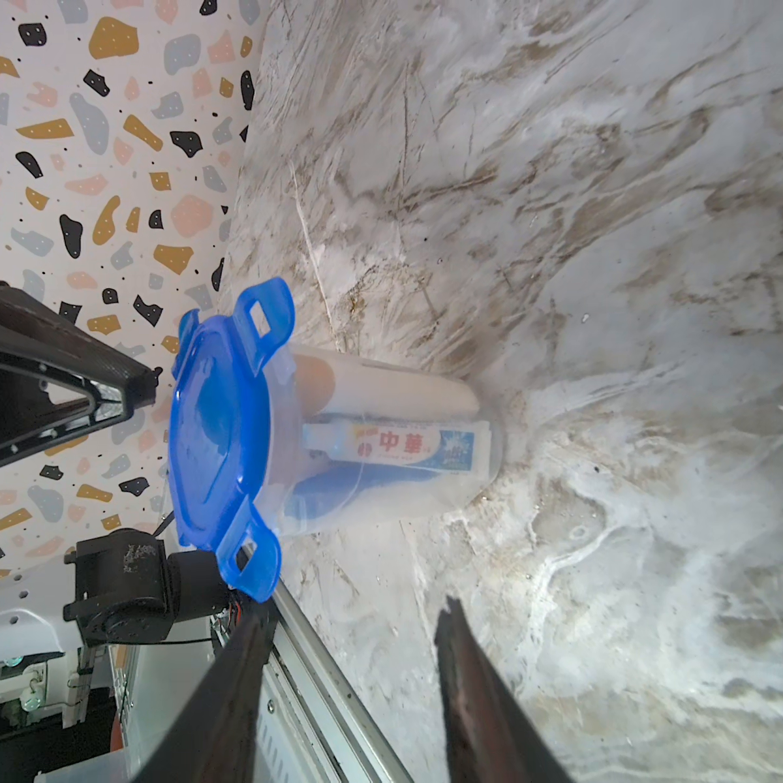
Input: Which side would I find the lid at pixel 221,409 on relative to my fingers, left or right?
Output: left
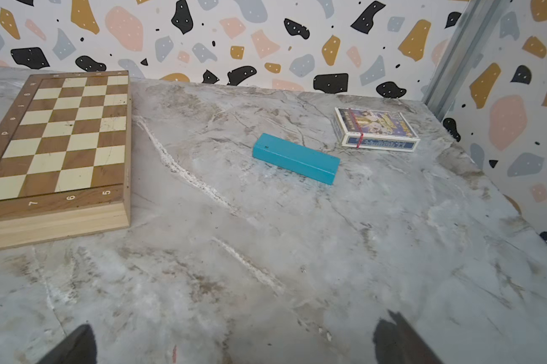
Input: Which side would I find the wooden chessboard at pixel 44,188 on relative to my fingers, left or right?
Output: left
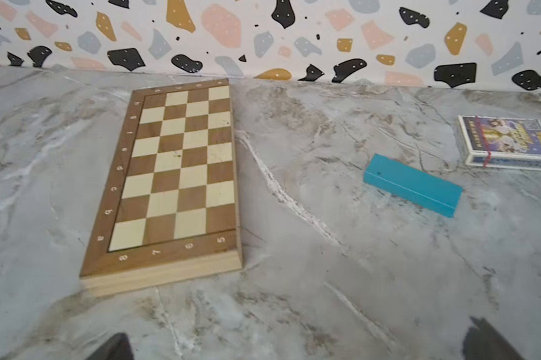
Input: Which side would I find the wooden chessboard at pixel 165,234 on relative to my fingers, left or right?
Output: left
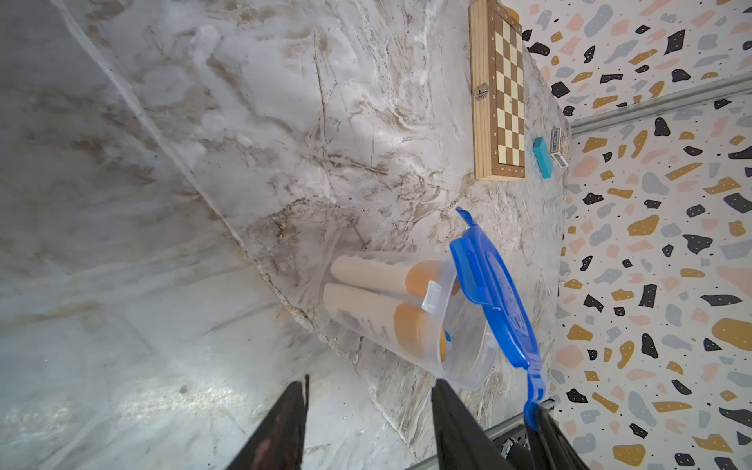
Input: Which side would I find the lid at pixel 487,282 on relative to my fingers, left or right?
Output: right
